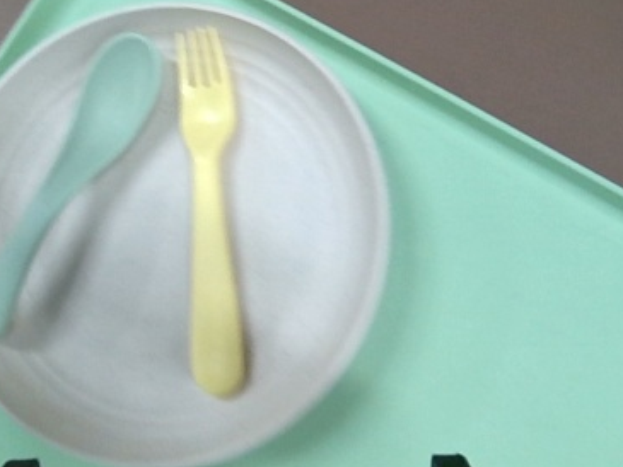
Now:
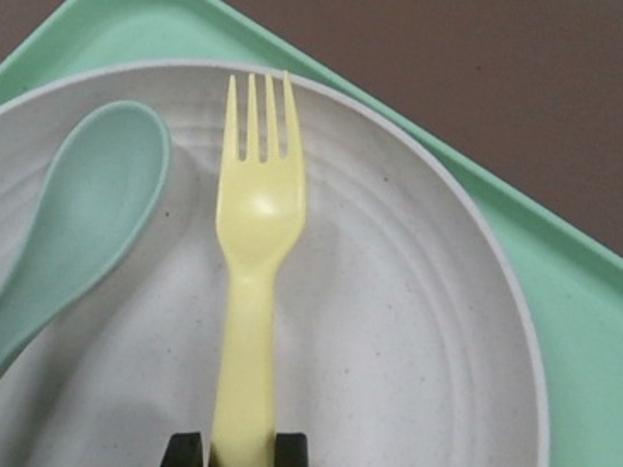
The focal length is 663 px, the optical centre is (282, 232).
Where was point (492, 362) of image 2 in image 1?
[366, 178]
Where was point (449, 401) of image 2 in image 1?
[343, 207]
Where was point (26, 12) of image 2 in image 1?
out of view
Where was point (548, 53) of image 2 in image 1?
out of view
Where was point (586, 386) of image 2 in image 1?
[440, 190]
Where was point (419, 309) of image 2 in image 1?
[321, 149]
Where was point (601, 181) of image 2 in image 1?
[458, 44]
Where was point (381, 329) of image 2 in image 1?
[298, 166]
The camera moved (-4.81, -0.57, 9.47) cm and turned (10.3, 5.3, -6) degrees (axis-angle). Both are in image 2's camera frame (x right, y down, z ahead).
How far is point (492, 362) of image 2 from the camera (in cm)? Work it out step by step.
Match in image 1: (366, 178)
Lens distortion: small
Corrected for the turn = (366, 178) rotated by (-10.3, -5.3, 6) degrees = (303, 303)
Shift in x = 303 - 492 = -189 px
Pixels from centre = 303 - 282 = 21 px
Depth = (focal length * move right - pixels from centre * move ahead) / shift = (663 * (-4.81) - 21 * 9.47) / (-189) = (-3189.03 - 198.87) / (-189) = -3387.9 / (-189) = 17.9 cm
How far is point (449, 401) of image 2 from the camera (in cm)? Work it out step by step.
Match in image 1: (343, 207)
Lens distortion: small
Corrected for the turn = (343, 207) rotated by (-10.3, -5.3, 6) degrees = (278, 330)
Shift in x = 278 - 449 = -171 px
Pixels from centre = 278 - 282 = -4 px
Depth = (focal length * move right - pixels from centre * move ahead) / shift = (663 * (-4.81) - (-4) * 9.47) / (-171) = (-3189.03 - (-37.88)) / (-171) = -3151.15 / (-171) = 18.4 cm
